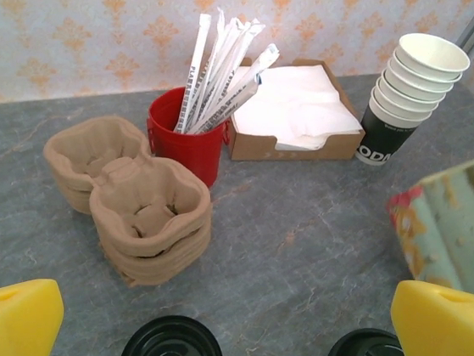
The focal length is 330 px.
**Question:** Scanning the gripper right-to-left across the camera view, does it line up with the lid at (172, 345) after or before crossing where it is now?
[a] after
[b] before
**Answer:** a

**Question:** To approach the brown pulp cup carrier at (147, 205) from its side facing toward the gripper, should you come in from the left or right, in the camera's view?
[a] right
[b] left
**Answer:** a

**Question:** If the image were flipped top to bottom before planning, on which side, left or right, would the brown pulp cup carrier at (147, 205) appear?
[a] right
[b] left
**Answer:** b

